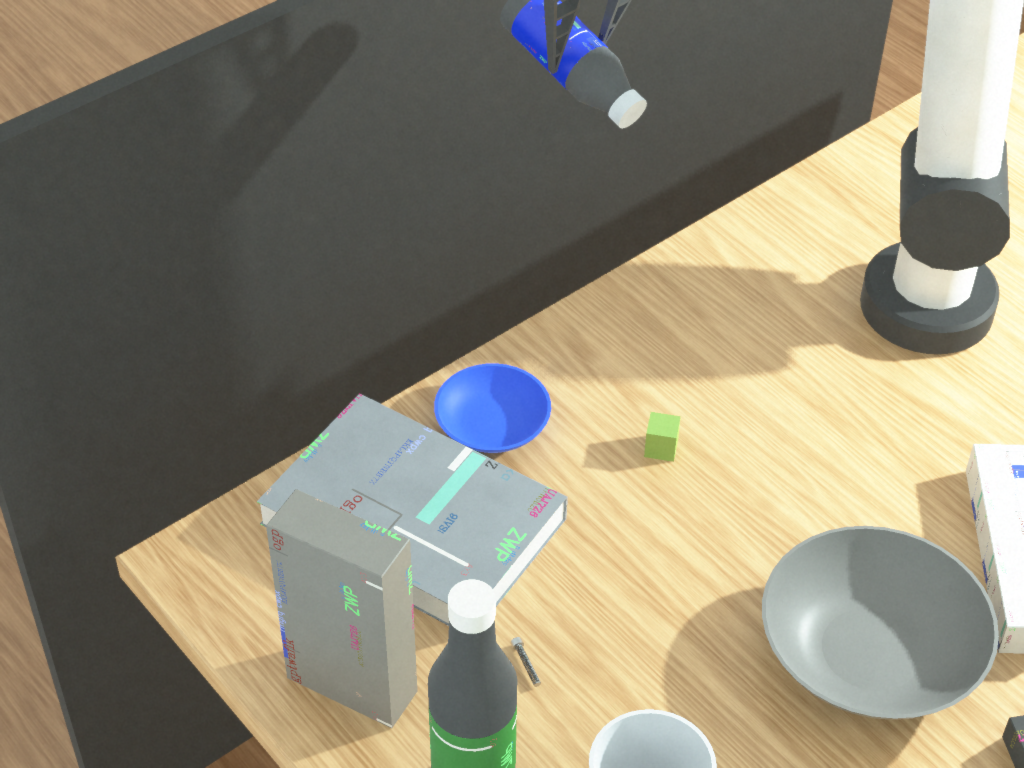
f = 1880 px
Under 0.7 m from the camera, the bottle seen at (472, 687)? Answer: no
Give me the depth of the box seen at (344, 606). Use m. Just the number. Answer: 1.30
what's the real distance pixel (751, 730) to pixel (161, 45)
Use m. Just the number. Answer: 2.05
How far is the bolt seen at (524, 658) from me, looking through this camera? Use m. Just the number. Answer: 1.43
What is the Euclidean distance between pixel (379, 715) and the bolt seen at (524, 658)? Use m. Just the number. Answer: 0.12
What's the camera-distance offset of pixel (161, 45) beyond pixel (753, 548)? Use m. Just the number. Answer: 1.60
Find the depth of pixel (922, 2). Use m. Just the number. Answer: 3.21
